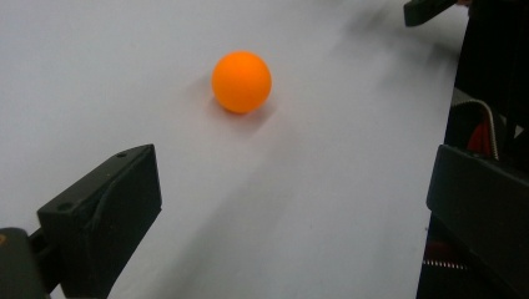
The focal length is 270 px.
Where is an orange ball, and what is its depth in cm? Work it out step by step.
Pixel: (241, 77)
Edge pixels: (242, 51), (242, 112)
Size in the image = 112 - 51 = 61 px
Physical size ≈ 3.9 cm
Distance from the camera = focal length × physical size / size in the image = 270 × 3.9 / 61 = 17.3 cm
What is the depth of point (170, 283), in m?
0.128
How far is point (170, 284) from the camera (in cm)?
12.8
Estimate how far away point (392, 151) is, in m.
0.208
